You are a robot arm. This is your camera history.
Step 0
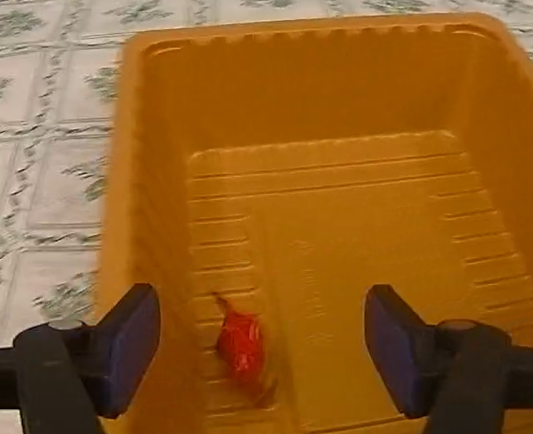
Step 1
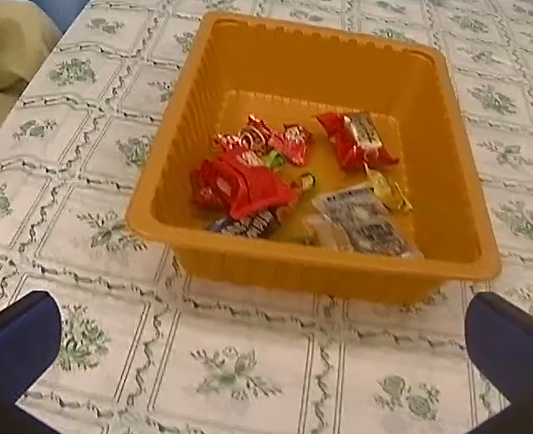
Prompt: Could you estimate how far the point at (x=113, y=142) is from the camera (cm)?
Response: approximately 47.9 cm

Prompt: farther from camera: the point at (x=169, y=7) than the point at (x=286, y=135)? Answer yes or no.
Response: yes

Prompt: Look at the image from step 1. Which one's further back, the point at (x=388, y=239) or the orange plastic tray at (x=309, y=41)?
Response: the orange plastic tray at (x=309, y=41)

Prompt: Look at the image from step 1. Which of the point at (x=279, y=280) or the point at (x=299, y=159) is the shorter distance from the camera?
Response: the point at (x=279, y=280)

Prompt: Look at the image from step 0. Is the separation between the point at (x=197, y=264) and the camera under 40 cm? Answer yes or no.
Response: yes

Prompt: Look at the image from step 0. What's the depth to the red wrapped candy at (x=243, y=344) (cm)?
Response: approximately 24.0 cm

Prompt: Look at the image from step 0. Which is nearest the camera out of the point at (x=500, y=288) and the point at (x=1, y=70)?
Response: the point at (x=500, y=288)

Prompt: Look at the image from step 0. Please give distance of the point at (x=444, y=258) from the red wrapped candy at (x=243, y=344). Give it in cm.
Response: approximately 11.2 cm

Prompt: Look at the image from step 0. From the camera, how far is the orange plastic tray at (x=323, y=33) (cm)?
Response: approximately 31.8 cm

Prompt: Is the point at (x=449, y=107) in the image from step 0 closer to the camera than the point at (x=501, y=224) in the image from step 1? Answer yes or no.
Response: yes

